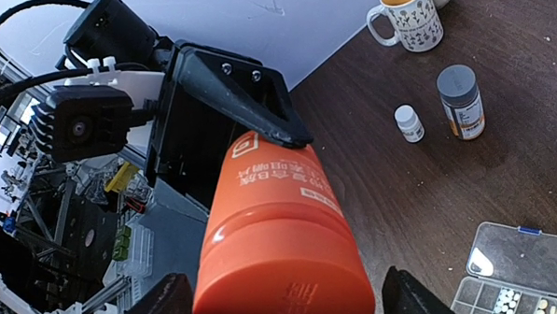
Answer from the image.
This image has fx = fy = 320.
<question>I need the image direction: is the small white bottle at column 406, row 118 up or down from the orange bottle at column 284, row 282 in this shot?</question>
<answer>up</answer>
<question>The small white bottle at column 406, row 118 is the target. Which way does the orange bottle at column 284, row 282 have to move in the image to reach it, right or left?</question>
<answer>right</answer>
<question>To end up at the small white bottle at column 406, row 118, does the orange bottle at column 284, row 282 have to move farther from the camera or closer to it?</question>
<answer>farther</answer>
